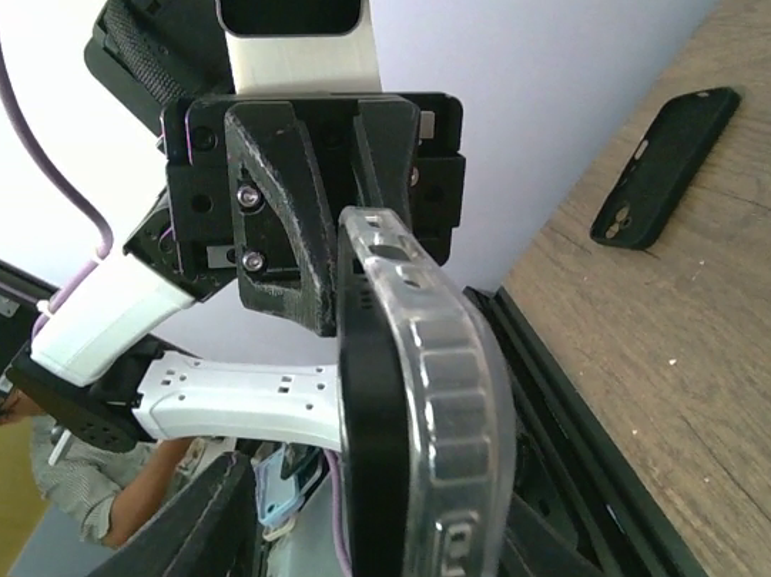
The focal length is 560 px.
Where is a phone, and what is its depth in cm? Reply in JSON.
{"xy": [687, 127], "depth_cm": 47.1}
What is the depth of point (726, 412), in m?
0.330
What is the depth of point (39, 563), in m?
2.891
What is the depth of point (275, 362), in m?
0.814
